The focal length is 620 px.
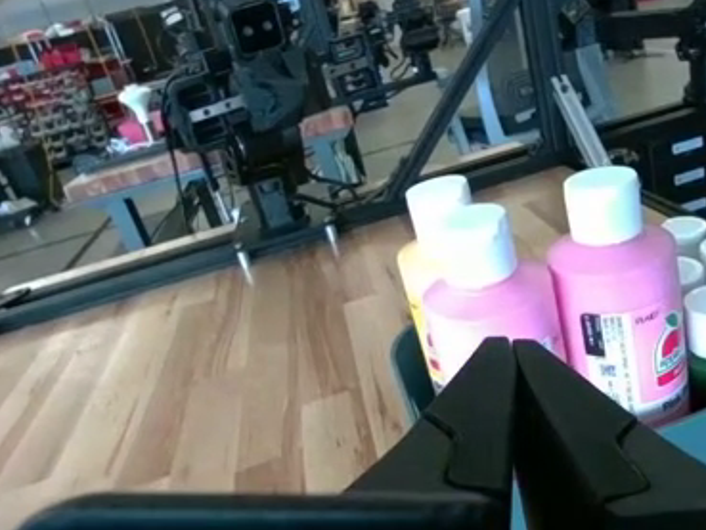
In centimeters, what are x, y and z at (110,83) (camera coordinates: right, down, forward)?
(-157.4, -120.1, 440.4)

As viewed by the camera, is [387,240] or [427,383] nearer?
[427,383]

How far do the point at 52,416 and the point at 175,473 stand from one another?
184 mm

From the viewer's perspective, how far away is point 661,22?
29.41 inches

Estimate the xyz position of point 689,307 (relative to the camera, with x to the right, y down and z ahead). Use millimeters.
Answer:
(138, 17, 236)

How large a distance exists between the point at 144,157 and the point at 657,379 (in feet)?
5.905

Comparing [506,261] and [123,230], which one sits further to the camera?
[123,230]

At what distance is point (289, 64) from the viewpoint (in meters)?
0.577

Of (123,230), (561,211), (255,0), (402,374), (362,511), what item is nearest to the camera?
(362,511)

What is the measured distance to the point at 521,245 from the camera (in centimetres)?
58.2

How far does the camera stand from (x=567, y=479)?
0.067 m

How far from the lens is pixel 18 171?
459.7 centimetres

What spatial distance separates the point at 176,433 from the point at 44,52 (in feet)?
14.838

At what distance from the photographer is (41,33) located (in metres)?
4.283

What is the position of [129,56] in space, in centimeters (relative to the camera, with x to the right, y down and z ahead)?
(-142.8, -136.0, 432.4)

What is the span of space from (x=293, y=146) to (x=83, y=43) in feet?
13.576

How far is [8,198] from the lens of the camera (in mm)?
4627

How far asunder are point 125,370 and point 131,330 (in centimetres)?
9.2

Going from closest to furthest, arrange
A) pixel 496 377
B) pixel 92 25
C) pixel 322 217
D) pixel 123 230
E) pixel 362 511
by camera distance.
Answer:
pixel 362 511 < pixel 496 377 < pixel 322 217 < pixel 123 230 < pixel 92 25

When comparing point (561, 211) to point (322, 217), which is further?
point (322, 217)

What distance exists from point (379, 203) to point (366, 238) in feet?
0.220

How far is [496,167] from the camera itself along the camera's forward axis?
782 mm

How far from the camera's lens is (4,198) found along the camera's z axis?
4.619 meters
